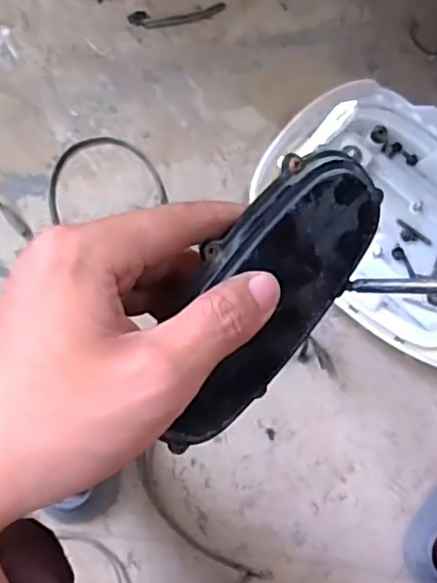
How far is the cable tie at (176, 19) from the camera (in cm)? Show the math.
Edges: (127, 21), (223, 11)
Physical size ≈ 11.8 cm
Size in pixels = sqrt((223 - 127)^2 + (21 - 11)^2) = 97 px
Focal length ≈ 630 px
Depth = focal length * physical size / size in pixels = 630 * 11.8 / 97 = 76.6 cm
